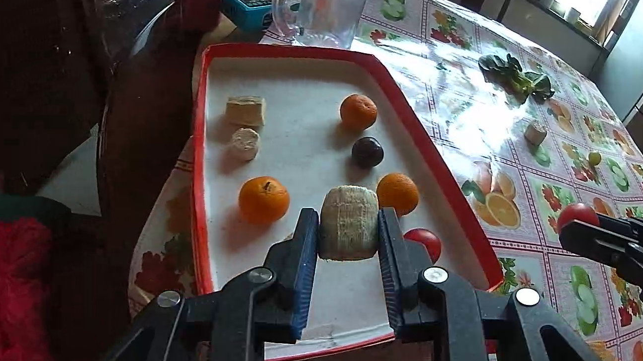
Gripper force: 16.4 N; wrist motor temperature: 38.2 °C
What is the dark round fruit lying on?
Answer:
A white tray with a red rim
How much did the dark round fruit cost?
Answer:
I can't tell from the photo how much it cost.
Set the gripper width for the dark plum located at (367, 151): how wide is it?
Answer:
28 mm
I'd like the distance from the camera to the dark plum located at (367, 151).
Answer:
265 mm
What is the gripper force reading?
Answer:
The gripper force reading is 16.4 N.
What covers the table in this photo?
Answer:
A fruit-patterned tablecloth
